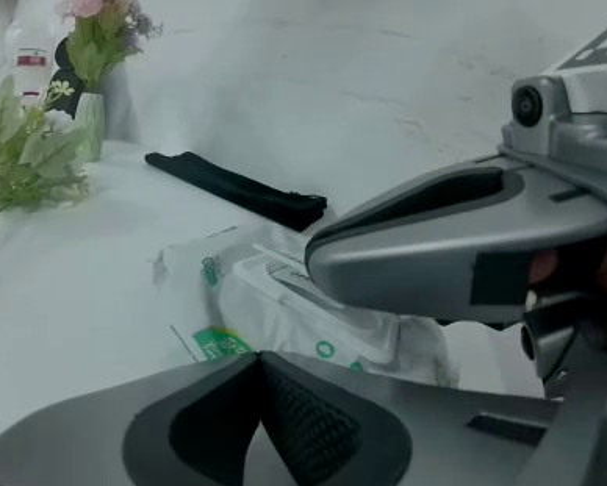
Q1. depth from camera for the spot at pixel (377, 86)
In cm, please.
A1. 32.1cm

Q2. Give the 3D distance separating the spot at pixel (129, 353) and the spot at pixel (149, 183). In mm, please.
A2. 304mm

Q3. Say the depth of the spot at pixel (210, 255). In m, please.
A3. 0.137m

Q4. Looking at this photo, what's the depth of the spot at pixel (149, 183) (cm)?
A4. 31.5cm

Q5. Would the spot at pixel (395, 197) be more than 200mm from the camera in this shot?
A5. no

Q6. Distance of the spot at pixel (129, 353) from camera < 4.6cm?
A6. no

